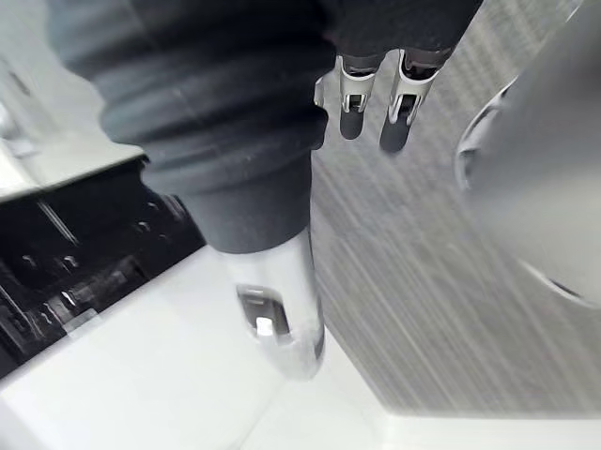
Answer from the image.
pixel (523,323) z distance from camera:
67.6cm
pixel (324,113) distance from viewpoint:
6.9cm
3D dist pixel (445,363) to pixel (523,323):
26.3cm
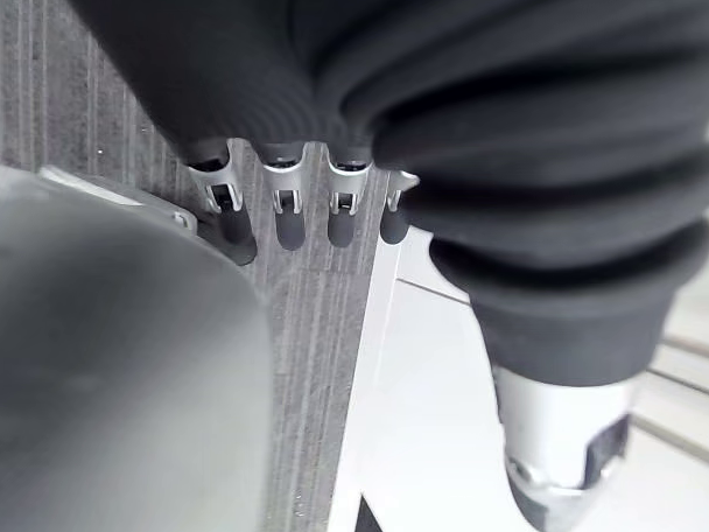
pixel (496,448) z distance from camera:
40.5cm
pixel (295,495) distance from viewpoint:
72.5cm
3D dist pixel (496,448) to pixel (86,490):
44.0cm
